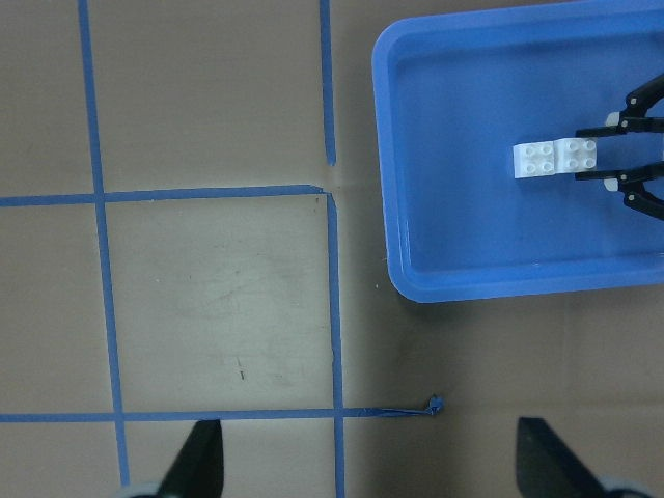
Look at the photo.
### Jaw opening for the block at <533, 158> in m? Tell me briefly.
roughly 0.037 meters

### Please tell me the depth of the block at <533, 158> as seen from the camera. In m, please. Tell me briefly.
0.459 meters from the camera.

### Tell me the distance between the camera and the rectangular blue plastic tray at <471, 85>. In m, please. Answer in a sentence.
The camera is 0.471 meters from the rectangular blue plastic tray at <471, 85>.

